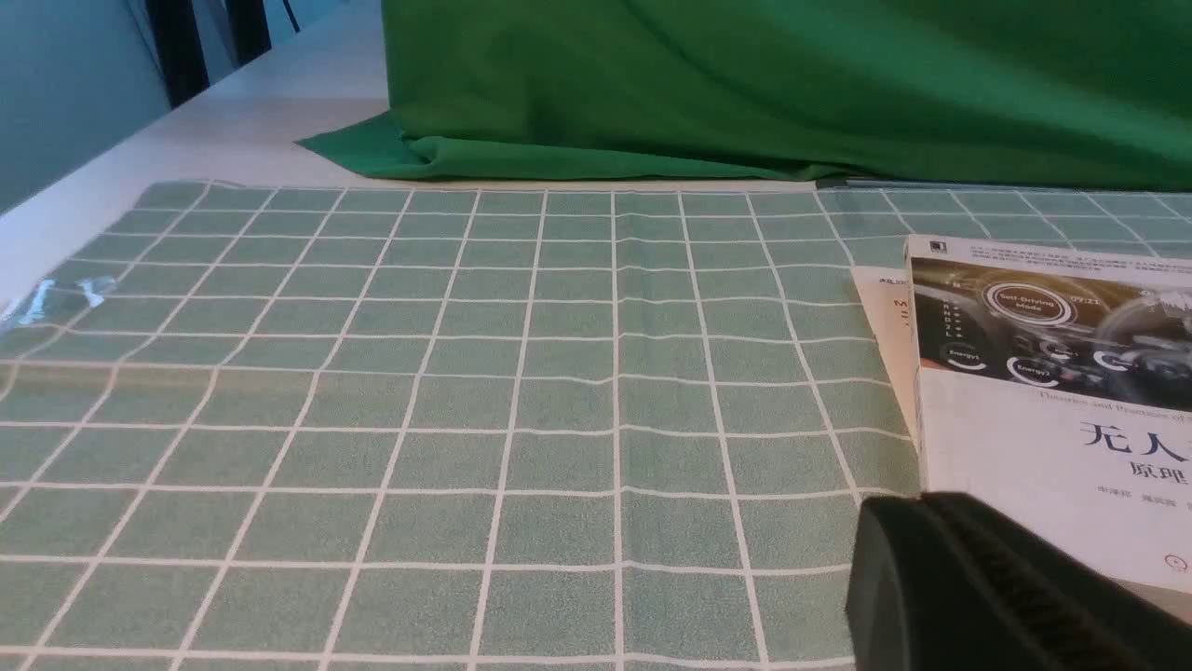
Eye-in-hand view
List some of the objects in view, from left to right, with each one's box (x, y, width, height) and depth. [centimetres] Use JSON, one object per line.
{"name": "green grid tablecloth", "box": [0, 183, 1192, 488], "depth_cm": 38.5}
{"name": "green cloth", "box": [303, 0, 889, 190], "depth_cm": 61.9}
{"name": "white book", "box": [851, 267, 68, 182], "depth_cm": 49.0}
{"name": "white book", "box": [857, 236, 335, 387], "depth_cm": 35.5}

